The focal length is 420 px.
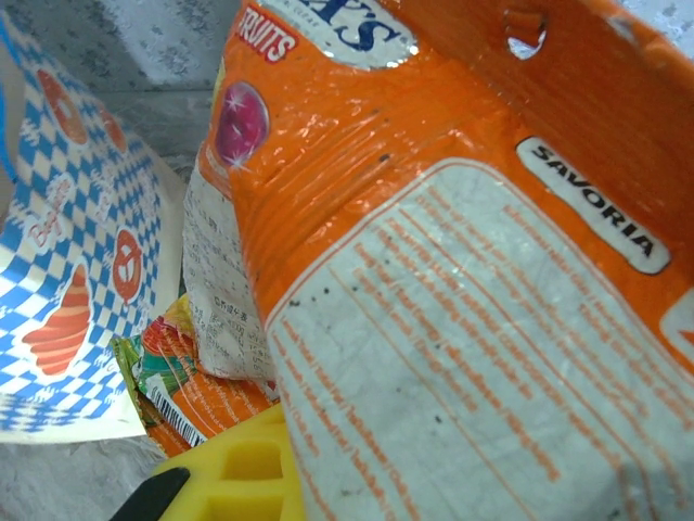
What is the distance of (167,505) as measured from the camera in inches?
2.09

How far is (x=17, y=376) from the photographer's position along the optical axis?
9.32 inches

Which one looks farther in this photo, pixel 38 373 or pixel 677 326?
pixel 38 373

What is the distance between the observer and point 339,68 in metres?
0.062

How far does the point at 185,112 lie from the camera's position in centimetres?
56.6

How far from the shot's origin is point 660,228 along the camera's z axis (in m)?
0.052

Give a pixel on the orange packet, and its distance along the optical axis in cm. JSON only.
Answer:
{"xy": [455, 271], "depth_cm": 5.1}

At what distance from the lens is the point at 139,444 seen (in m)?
0.402

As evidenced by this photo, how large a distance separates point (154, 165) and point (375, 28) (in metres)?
0.380

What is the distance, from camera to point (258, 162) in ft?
0.201

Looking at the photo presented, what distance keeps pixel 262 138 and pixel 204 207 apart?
0.028m

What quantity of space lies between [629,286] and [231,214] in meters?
0.063

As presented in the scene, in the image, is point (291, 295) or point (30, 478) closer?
point (291, 295)

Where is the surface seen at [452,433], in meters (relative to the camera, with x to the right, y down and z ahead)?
(0.011, 0.019, 0.046)

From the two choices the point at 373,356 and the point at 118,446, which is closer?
the point at 373,356

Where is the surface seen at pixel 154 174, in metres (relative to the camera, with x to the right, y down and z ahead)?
(-0.175, -0.078, 0.380)

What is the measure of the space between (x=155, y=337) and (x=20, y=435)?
0.892 feet

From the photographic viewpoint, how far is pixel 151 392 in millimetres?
118
